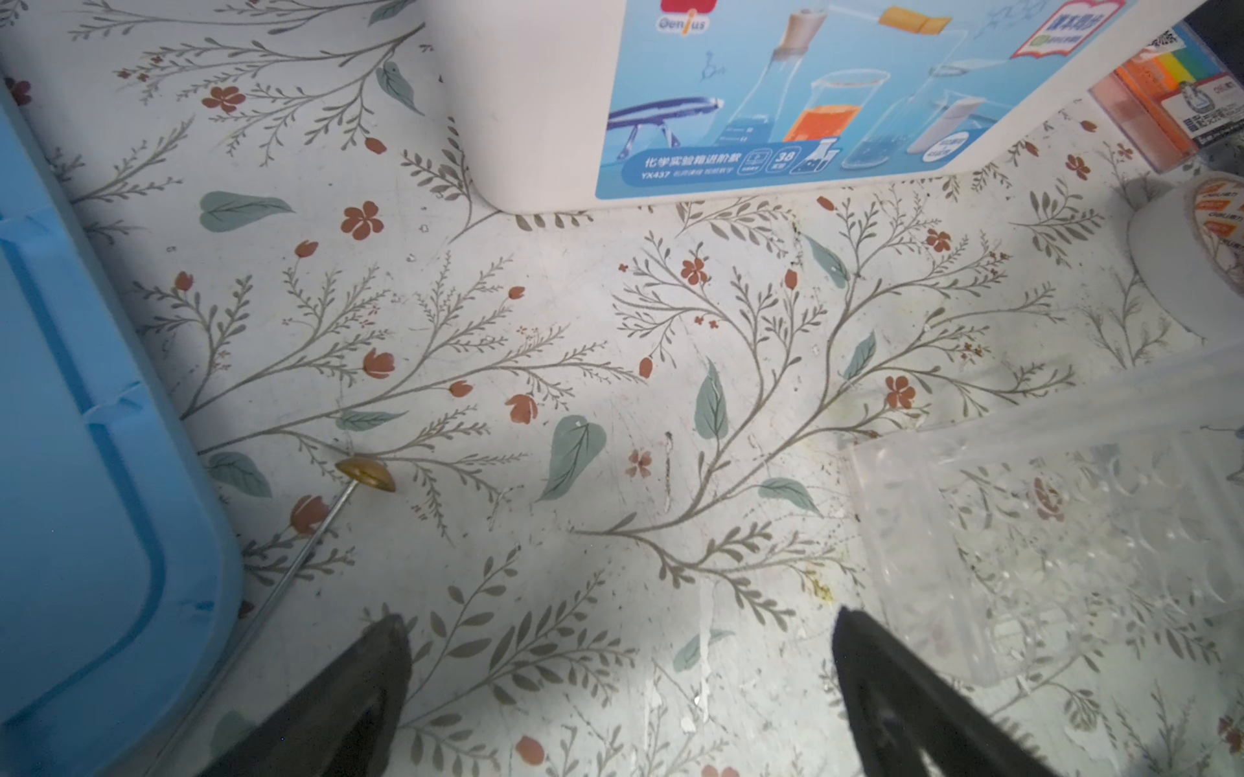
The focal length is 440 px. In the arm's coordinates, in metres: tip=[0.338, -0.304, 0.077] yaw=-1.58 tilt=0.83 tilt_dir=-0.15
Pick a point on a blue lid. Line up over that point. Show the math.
Blue lid: pixel (118, 546)
Going straight down, the gripper lands at: (590, 611)
Offset right in the picture ~ -0.142 m
Offset up in the picture ~ 0.020 m
Picture right, in the arm's axes = (cos(yaw), sin(yaw)) = (cos(-1.58), sin(-1.58)) = (-0.009, -1.000)
Picture up, in the arm's axes = (-sin(yaw), cos(yaw)) = (1.000, -0.009)
Move = offset right * picture right + offset up * picture up = -0.142 * (-0.009, -1.000) + 0.020 * (1.000, -0.009) = (0.021, 0.142) m
Goal = tip + move = (0.338, -0.304) + (0.021, 0.142) = (0.359, -0.162) m
Distance to move = sqrt(0.021**2 + 0.142**2) = 0.144 m
Already lined up (within 0.02 m)? 0.144 >= 0.02, so no
